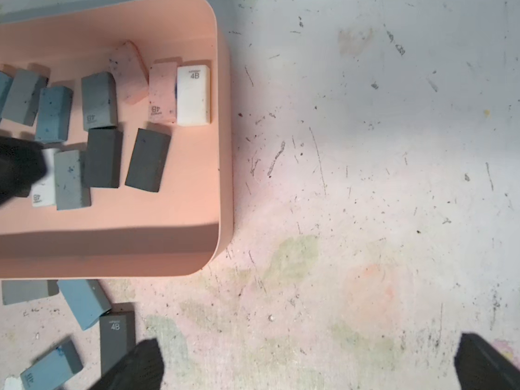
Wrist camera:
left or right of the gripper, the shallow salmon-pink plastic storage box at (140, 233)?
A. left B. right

A. left

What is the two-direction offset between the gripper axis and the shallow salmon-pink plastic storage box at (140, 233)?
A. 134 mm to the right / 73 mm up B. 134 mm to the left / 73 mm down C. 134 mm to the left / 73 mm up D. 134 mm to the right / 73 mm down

B. 134 mm to the left / 73 mm down

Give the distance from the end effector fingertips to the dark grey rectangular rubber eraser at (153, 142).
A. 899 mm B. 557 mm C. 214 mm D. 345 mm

C. 214 mm

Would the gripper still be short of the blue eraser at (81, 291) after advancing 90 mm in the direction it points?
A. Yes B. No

A. Yes

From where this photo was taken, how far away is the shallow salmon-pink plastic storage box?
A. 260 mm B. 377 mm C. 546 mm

A. 260 mm

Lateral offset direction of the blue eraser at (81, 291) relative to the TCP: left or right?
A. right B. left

B. left

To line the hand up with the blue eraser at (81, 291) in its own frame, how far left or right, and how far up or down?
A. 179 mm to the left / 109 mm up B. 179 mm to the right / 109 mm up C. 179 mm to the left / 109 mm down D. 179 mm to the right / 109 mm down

C. 179 mm to the left / 109 mm down

